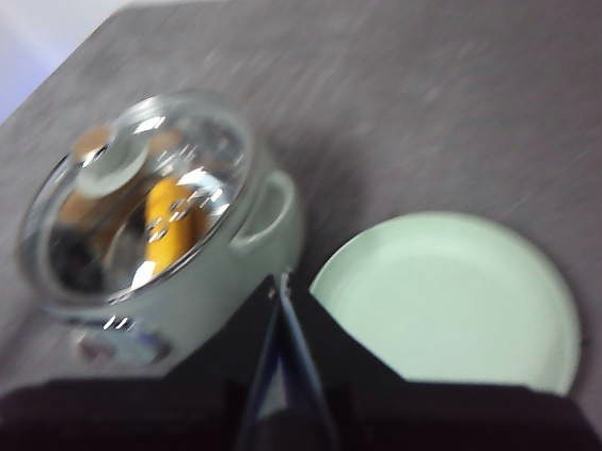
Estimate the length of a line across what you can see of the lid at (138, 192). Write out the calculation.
Real size ≈ 23.0 cm
Edges: (51, 301), (217, 96)
Size in the image = √((217 − 51)² + (301 − 96)²) = 264 px
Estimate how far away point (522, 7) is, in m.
0.585
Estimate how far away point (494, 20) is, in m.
0.591
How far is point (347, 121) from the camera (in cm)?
58.3
